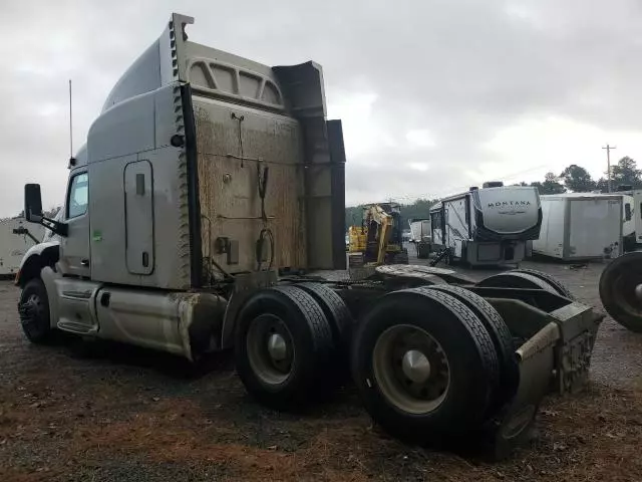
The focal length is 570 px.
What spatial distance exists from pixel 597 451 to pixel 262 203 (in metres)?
4.51

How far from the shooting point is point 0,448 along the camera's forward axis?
4.48 meters

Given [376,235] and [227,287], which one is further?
[376,235]

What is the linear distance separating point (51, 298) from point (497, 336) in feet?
21.2

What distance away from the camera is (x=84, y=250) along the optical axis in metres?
7.57

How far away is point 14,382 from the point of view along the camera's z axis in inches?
256

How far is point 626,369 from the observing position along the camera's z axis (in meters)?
6.35

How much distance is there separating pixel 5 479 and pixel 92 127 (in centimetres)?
467

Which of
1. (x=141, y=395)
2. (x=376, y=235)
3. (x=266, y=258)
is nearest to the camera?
(x=141, y=395)

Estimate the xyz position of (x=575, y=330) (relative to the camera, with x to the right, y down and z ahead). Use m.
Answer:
(2.02, 0.71, 4.55)

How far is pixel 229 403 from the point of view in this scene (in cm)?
548

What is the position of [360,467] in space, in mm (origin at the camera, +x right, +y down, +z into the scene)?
(266, 1516, 3852)

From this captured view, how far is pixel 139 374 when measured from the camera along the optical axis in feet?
22.1

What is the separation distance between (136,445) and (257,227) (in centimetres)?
324

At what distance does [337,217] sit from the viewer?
7.53 meters

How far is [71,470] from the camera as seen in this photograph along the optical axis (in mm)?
3971

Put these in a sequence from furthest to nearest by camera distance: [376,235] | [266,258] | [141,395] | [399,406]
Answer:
[376,235] > [266,258] > [141,395] > [399,406]

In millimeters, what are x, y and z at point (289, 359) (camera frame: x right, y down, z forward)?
(-286, 1076, 5203)

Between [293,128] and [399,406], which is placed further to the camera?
[293,128]

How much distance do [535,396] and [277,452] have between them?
75.6 inches

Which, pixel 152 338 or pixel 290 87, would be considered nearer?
pixel 152 338

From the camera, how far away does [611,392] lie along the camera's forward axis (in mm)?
5426

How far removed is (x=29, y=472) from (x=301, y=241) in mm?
4380
